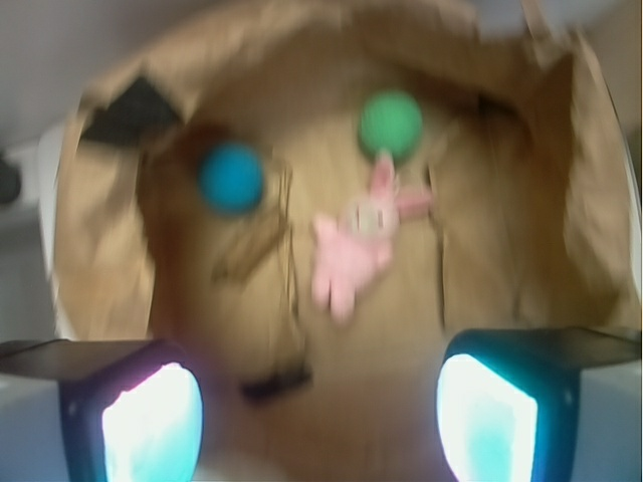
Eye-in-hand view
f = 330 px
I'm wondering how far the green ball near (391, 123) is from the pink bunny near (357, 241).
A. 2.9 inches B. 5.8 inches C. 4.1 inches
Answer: A
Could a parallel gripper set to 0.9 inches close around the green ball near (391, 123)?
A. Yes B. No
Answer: B
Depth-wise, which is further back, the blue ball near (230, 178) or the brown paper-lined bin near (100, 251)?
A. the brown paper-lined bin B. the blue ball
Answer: B
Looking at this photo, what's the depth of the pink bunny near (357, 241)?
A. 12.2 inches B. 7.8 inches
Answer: B
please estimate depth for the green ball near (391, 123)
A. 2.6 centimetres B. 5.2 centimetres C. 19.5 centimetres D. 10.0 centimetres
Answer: C
